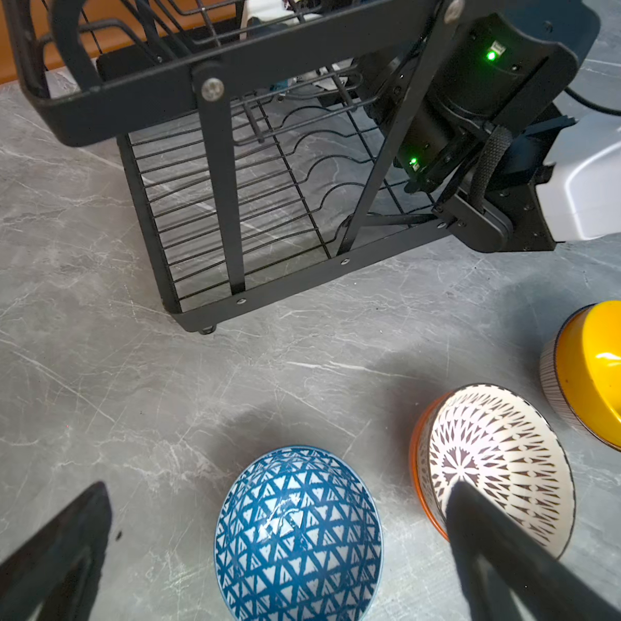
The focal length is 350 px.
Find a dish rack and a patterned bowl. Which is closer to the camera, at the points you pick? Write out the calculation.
Dish rack: at (270, 199), depth ~ 38.0 cm
Patterned bowl: at (298, 535), depth ~ 27.9 cm
Depths: 27.9 < 38.0
Closer: patterned bowl
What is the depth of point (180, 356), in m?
0.33
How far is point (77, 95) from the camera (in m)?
0.10
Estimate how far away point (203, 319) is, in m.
0.30
